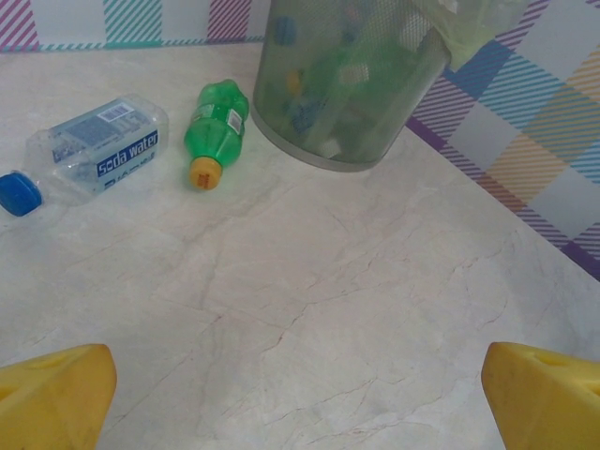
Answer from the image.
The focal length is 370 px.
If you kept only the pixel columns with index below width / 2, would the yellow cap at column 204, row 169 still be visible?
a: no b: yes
b
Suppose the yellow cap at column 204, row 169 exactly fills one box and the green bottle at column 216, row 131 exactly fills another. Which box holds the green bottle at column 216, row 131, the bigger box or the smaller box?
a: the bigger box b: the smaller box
a
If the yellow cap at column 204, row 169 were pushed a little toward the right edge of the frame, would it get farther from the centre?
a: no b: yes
a
